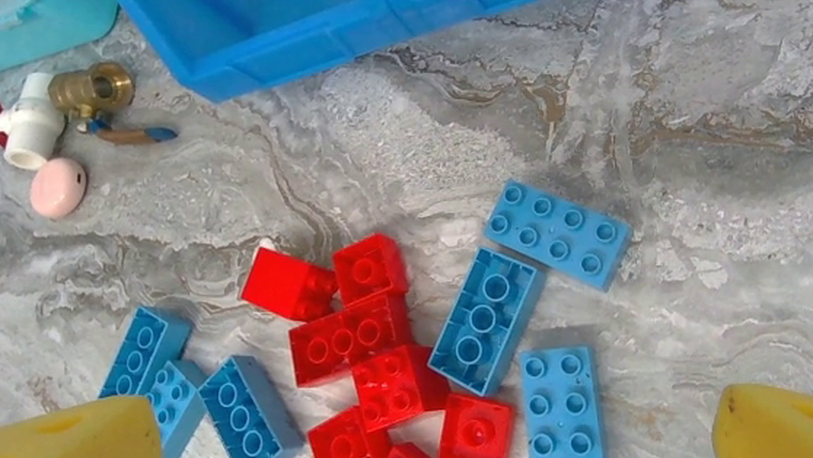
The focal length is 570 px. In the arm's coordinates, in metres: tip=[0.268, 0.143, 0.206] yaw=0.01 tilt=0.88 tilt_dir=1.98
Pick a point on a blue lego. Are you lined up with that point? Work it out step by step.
Blue lego: at (481, 333)
Where the gripper would land if lowered vertically: (617, 409)
Offset right in the picture ≈ -0.055 m
Offset up in the picture ≈ 0.036 m
Picture right, in the arm's axes = (cos(yaw), sin(yaw)) = (cos(0.01), sin(0.01)) = (1.000, 0.010)
Picture up, in the arm's axes = (-sin(yaw), cos(yaw)) = (-0.010, 1.000)
Move = offset right × picture right + offset up × picture up = -0.055 × (1.000, 0.010) + 0.036 × (-0.010, 1.000) = (-0.055, 0.035) m
New position = tip + move = (0.268, 0.143) + (-0.055, 0.035) = (0.213, 0.178) m
Length of the move = √((-0.055)² + 0.035²) = 0.065 m
Lined up (within 0.02 m)? 0.065 ≥ 0.02, so no
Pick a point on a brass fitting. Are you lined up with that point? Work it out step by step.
Brass fitting: at (96, 91)
Where the gripper would land if lowered vertically: (617, 409)
Offset right in the picture ≈ -0.355 m
Offset up in the picture ≈ 0.237 m
Picture right, in the arm's axes = (cos(yaw), sin(yaw)) = (cos(0.01), sin(0.01)) = (1.000, 0.010)
Picture up, in the arm's axes = (-sin(yaw), cos(yaw)) = (-0.010, 1.000)
Move = offset right × picture right + offset up × picture up = -0.355 × (1.000, 0.010) + 0.237 × (-0.010, 1.000) = (-0.357, 0.233) m
New position = tip + move = (0.268, 0.143) + (-0.357, 0.233) = (-0.089, 0.376) m
Length of the move = √((-0.357)² + 0.233²) = 0.426 m
Lined up (within 0.02 m)? 0.426 ≥ 0.02, so no
